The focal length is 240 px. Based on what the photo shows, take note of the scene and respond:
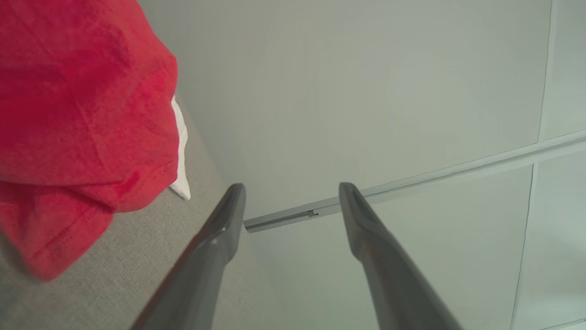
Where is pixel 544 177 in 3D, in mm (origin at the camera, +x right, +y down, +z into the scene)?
(815, 40, 729)

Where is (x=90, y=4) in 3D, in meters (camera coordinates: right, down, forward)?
(-0.097, -0.077, 0.108)

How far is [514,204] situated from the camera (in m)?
0.782

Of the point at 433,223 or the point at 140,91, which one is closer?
the point at 140,91

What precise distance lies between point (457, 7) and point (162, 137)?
720mm

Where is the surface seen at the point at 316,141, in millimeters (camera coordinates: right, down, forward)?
(69, -67, 699)

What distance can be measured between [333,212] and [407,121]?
0.366 metres

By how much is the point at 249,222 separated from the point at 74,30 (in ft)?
2.456

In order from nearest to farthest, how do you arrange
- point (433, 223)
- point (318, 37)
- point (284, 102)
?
point (318, 37), point (284, 102), point (433, 223)

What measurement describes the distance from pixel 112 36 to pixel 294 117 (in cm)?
56.3

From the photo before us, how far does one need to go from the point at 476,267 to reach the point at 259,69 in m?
1.059

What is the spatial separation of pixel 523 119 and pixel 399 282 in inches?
35.41

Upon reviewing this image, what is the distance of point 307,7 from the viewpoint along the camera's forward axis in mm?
553

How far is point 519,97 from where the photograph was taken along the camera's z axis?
63.5cm

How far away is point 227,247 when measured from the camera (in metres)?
0.083

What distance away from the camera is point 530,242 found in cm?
84.2

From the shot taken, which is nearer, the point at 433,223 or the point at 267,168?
the point at 267,168

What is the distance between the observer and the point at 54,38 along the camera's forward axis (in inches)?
3.99

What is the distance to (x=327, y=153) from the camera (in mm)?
716

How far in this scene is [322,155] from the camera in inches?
28.25

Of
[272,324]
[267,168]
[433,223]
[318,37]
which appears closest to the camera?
[272,324]

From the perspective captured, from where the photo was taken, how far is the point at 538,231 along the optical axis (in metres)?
0.823

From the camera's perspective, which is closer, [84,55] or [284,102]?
[84,55]
